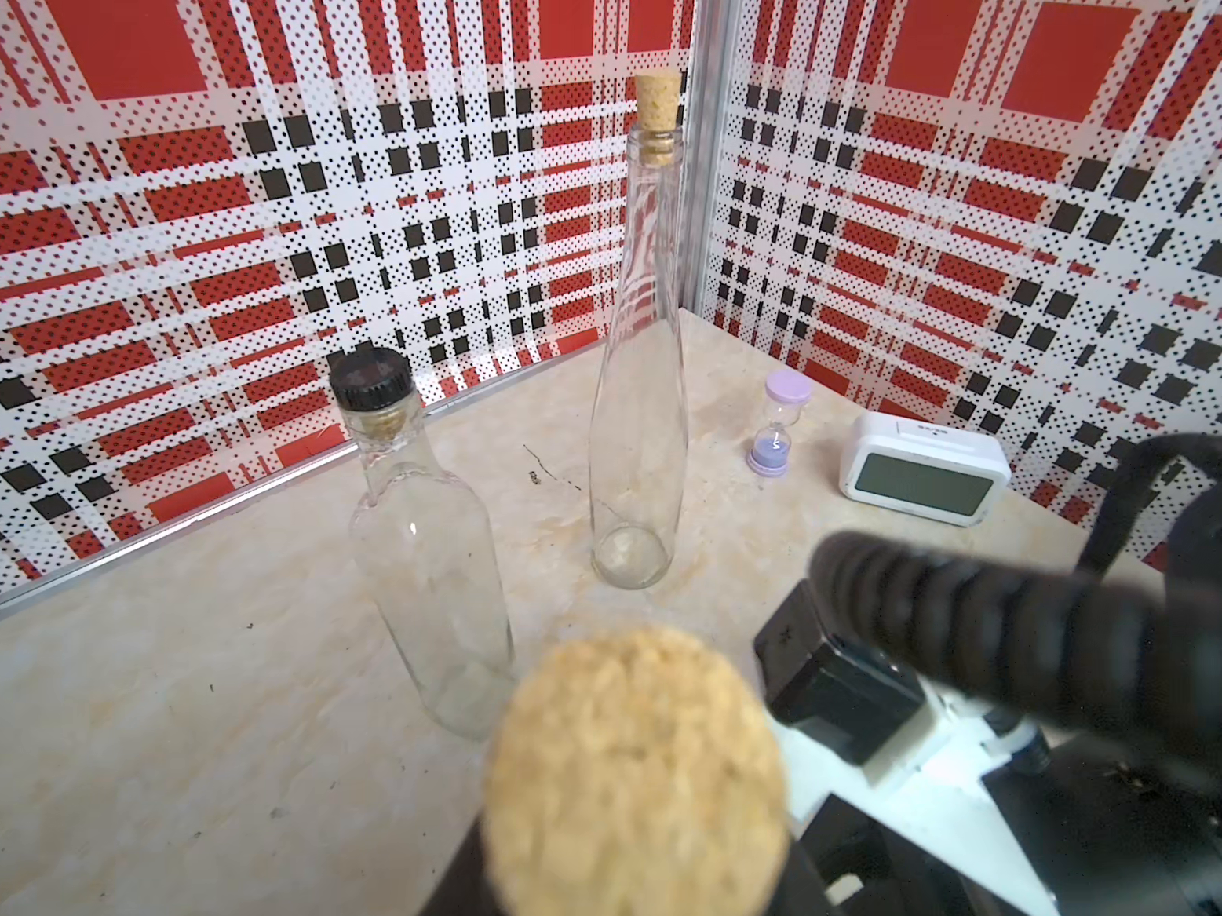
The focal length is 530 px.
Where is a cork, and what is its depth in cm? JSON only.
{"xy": [634, 826], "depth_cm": 5.9}
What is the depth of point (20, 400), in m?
0.41
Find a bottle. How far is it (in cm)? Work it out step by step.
Position in the image: (640, 423)
Edge pixels: (638, 75), (638, 587)
Size in pixels = 587 − 75 = 512 px
Actual size ≈ 33.6 cm
Distance from the camera = focal length × actual size ÷ size in pixels = 530 × 33.6 ÷ 512 = 34.8 cm
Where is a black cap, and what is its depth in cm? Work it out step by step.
Position in the image: (373, 374)
Edge pixels: (362, 346), (379, 409)
Size in pixels = √((379 − 362)² + (409 − 346)²) = 65 px
Actual size ≈ 2.6 cm
Distance from the camera = focal length × actual size ÷ size in pixels = 530 × 2.6 ÷ 65 = 21.2 cm
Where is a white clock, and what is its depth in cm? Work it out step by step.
Position in the image: (922, 468)
Edge pixels: (915, 513), (934, 425)
Size in pixels = √((934 − 915)² + (513 − 425)²) = 90 px
Actual size ≈ 8.2 cm
Distance from the camera = focal length × actual size ÷ size in pixels = 530 × 8.2 ÷ 90 = 48.3 cm
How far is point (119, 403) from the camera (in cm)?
45.5
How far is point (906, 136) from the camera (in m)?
0.54
